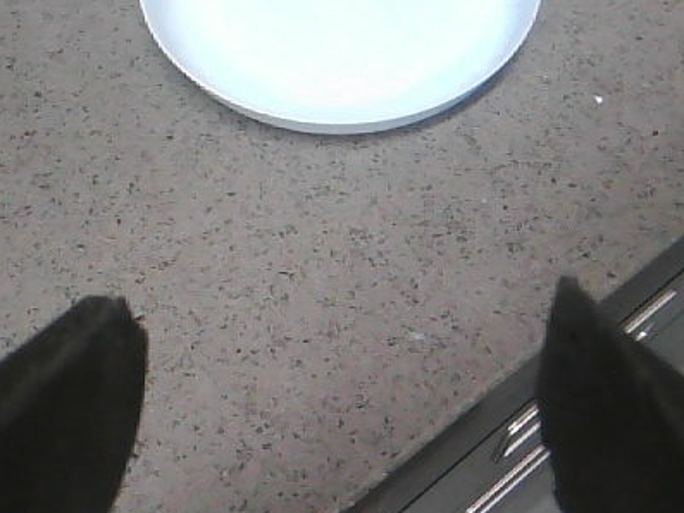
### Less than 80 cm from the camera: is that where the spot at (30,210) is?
yep

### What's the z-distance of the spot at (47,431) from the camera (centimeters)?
Roughly 9.2 cm from the viewpoint.

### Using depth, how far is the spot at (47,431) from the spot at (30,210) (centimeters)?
About 26.7 cm, straight-line.

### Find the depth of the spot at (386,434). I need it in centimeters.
29.6 cm or so.

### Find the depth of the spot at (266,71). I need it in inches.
The spot at (266,71) sits about 14.4 in away.

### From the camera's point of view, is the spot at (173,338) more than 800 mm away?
nope

